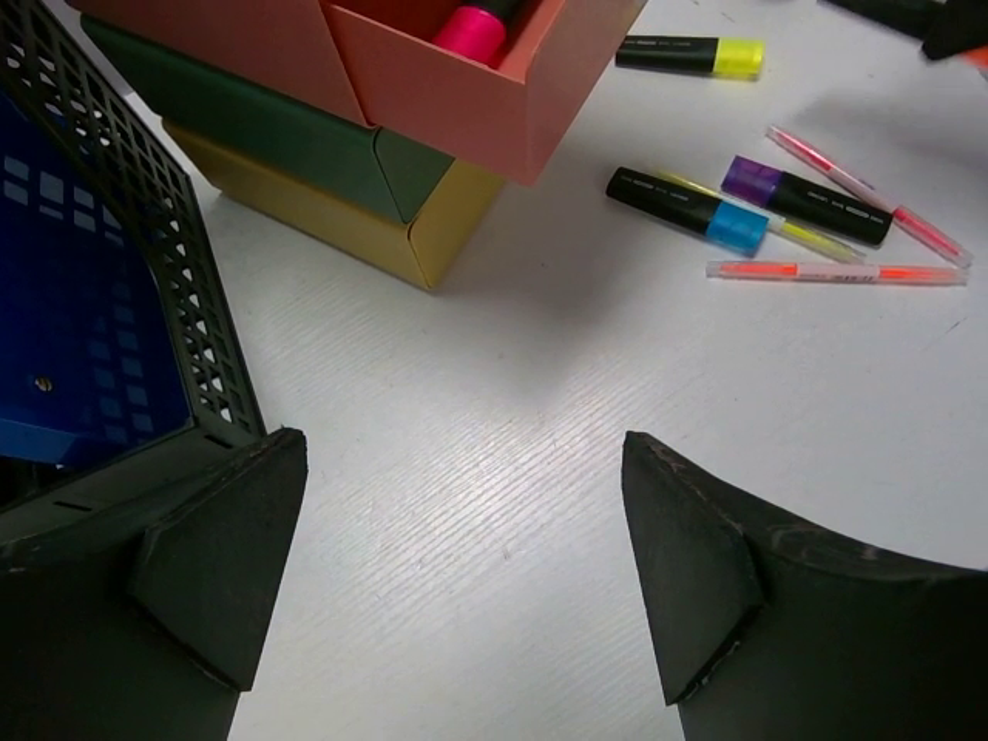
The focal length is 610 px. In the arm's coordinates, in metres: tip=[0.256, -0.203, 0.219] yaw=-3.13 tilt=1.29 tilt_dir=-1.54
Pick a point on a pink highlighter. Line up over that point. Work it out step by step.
Pink highlighter: at (474, 31)
Spot straight below the gripper: (507, 553)
Error right in the picture ~ -0.003 m
Error up in the picture ~ 0.199 m
Picture right, in the arm's axes = (cos(yaw), sin(yaw)) = (cos(-3.13), sin(-3.13)) = (-1.000, -0.012)
Picture up, in the arm's axes = (-sin(yaw), cos(yaw)) = (0.012, -1.000)
Move = error right * picture right + error up * picture up = -0.003 * (-1.000, -0.012) + 0.199 * (0.012, -1.000) = (0.005, -0.199) m
New position = tip + move = (0.256, -0.203) + (0.005, -0.199) = (0.261, -0.402) m
Distance to move = sqrt(0.005**2 + (-0.199)**2) = 0.199 m
Lined up to begin with (within 0.02 m)? 0.199 >= 0.02, so no
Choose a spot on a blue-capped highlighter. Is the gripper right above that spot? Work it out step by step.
Blue-capped highlighter: at (729, 224)
Spot straight below the gripper: (507, 553)
Error right in the picture ~ 0.145 m
Error up in the picture ~ 0.198 m
Picture right, in the arm's axes = (cos(yaw), sin(yaw)) = (cos(-3.13), sin(-3.13)) = (-1.000, -0.012)
Picture up, in the arm's axes = (-sin(yaw), cos(yaw)) = (0.012, -1.000)
Move = error right * picture right + error up * picture up = 0.145 * (-1.000, -0.012) + 0.198 * (0.012, -1.000) = (-0.143, -0.200) m
New position = tip + move = (0.256, -0.203) + (-0.143, -0.200) = (0.113, -0.403) m
Distance to move = sqrt((-0.143)**2 + (-0.200)**2) = 0.246 m
Lined up (within 0.02 m)? 0.246 >= 0.02, so no
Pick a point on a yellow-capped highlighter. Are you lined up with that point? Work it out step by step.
Yellow-capped highlighter: at (721, 57)
Spot straight below the gripper: (507, 553)
Error right in the picture ~ 0.162 m
Error up in the picture ~ 0.344 m
Picture right, in the arm's axes = (cos(yaw), sin(yaw)) = (cos(-3.13), sin(-3.13)) = (-1.000, -0.012)
Picture up, in the arm's axes = (-sin(yaw), cos(yaw)) = (0.012, -1.000)
Move = error right * picture right + error up * picture up = 0.162 * (-1.000, -0.012) + 0.344 * (0.012, -1.000) = (-0.158, -0.346) m
New position = tip + move = (0.256, -0.203) + (-0.158, -0.346) = (0.098, -0.549) m
Distance to move = sqrt((-0.158)**2 + (-0.346)**2) = 0.380 m
Lined up (within 0.02 m)? 0.380 >= 0.02, so no
